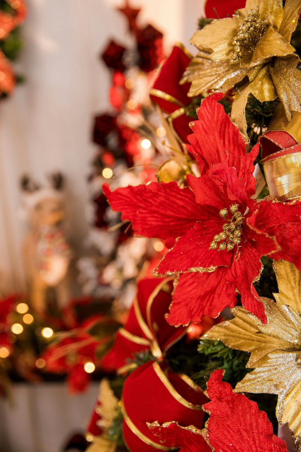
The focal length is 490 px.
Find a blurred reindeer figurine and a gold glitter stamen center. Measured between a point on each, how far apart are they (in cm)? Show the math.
Blurred reindeer figurine: pixel (45, 242), depth ≈ 135.2 cm
Gold glitter stamen center: pixel (248, 35), depth ≈ 39.6 cm
Offset across the image ≈ 41.5 cm
Depth offset = 135.2 - 39.6 = 95.6 cm
Distance = √(offset across the image² + depth offset²) = √(41.5² + 95.6²) = 104.2 cm
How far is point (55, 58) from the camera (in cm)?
142.9
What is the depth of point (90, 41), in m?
1.410
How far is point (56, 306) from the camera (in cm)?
144.6
